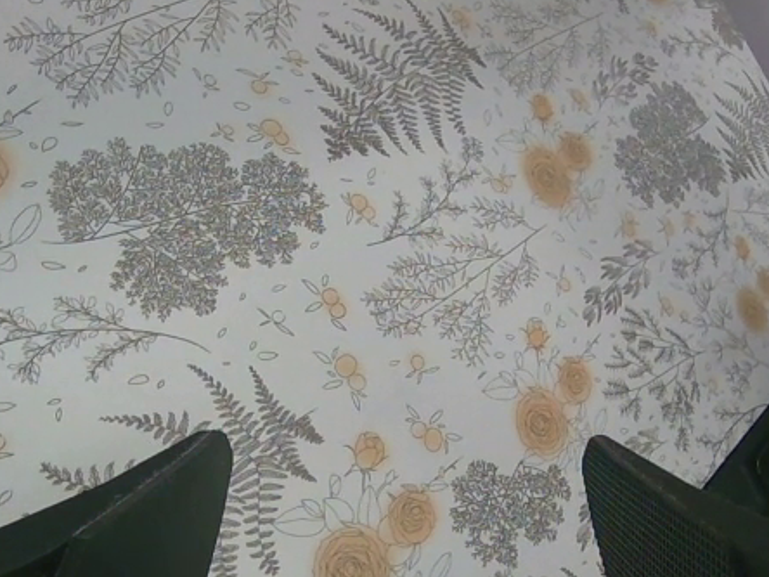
* **sideways offset of the floral cloth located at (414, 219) from fingertips:** right 0.004 m
* **remaining TCP advance to the floral cloth:** 0.232 m
